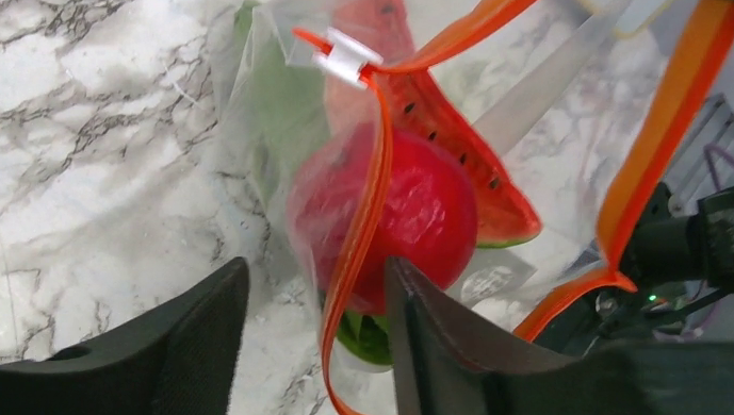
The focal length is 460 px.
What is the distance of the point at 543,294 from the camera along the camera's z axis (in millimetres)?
429

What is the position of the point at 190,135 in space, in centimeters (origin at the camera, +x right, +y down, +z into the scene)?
(-11.8, -4.8, 29.9)

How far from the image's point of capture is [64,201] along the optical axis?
0.256 meters

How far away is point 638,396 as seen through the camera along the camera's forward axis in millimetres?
33

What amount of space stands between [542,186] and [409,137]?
1.049 ft

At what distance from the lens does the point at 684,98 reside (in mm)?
137

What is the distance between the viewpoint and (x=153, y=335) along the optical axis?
8.0 cm

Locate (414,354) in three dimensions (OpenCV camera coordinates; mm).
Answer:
(9, 30, 93)

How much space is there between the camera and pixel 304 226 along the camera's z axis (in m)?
0.165

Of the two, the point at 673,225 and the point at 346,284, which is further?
the point at 673,225

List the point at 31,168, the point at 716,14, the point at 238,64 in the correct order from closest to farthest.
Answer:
the point at 716,14 → the point at 31,168 → the point at 238,64

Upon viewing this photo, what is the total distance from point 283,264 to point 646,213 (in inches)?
16.22

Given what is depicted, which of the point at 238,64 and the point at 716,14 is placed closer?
the point at 716,14

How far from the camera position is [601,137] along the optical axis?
0.518 meters

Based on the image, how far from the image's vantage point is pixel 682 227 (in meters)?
0.446

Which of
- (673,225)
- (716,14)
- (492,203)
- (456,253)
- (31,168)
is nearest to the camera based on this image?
(716,14)

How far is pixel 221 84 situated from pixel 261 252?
0.121 meters

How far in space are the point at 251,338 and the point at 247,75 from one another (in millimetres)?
183

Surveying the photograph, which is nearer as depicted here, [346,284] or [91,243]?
[346,284]

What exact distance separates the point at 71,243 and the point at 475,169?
22.6 centimetres

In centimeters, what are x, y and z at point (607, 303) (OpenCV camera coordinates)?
(23.2, 9.3, 45.9)

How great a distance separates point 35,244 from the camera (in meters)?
0.245

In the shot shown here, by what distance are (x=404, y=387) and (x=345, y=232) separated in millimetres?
54
